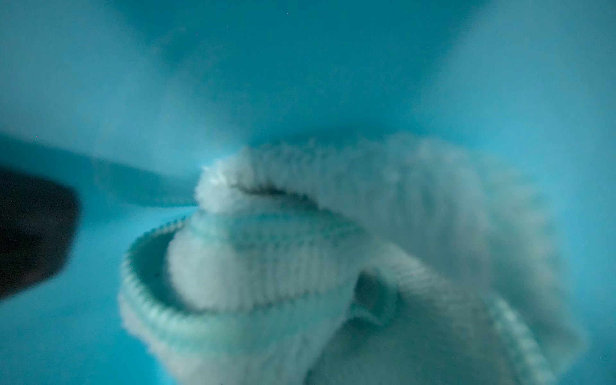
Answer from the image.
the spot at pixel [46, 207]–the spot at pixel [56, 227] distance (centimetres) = 0.6
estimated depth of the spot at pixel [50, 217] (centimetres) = 5.2
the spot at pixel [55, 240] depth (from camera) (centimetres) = 5.5
